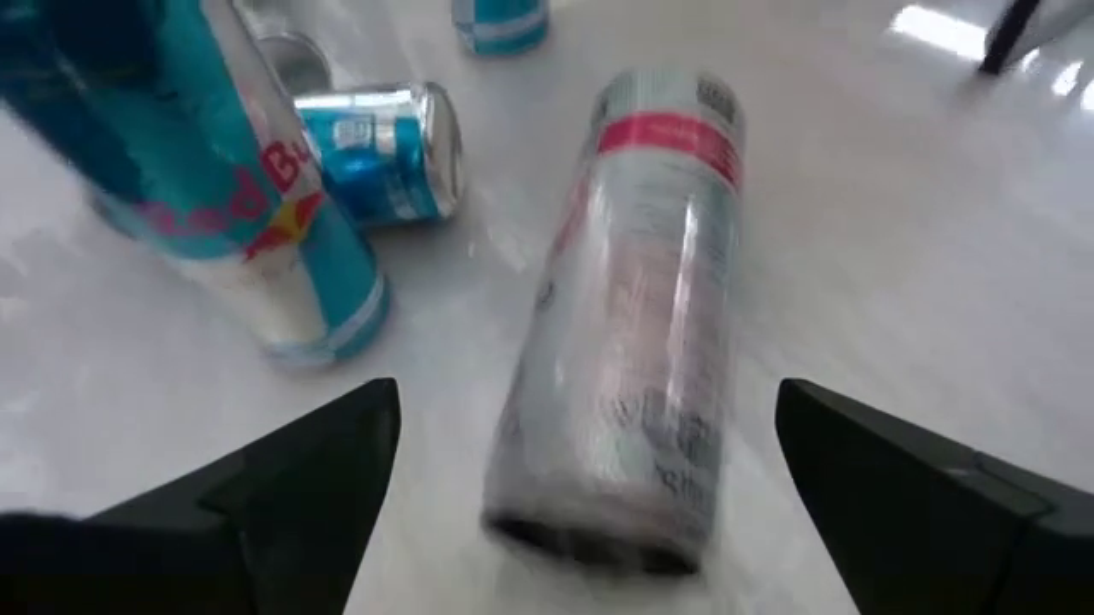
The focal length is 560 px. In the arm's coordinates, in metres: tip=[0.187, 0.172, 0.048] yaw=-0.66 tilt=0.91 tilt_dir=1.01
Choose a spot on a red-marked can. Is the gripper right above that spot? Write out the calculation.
Red-marked can: at (641, 393)
Going straight down, the gripper lands at: (601, 417)
Offset right in the image ≈ 0.009 m
Offset up in the image ≈ 0.005 m
Image right, in the arm's axes = (cos(yaw), sin(yaw)) = (cos(-0.66), sin(-0.66)) = (0.790, -0.613)
Image up, in the arm's axes = (-sin(yaw), cos(yaw)) = (0.613, 0.790)
Move = offset right · image right + offset up · image up = 0.009 · (0.790, -0.613) + 0.005 · (0.613, 0.790) = (0.010, -0.002) m
Goal = tip + move = (0.187, 0.172) + (0.010, -0.002) = (0.197, 0.170) m
Length of the move = √(0.010² + (-0.002)²) = 0.010 m
Lined up (within 0.02 m)? 0.010 < 0.02, so yes
